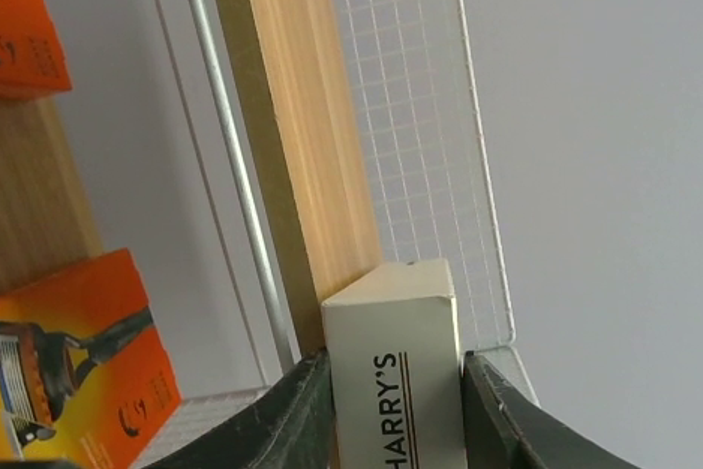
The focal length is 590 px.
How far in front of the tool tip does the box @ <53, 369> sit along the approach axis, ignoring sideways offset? 55 millimeters
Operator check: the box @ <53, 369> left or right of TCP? left
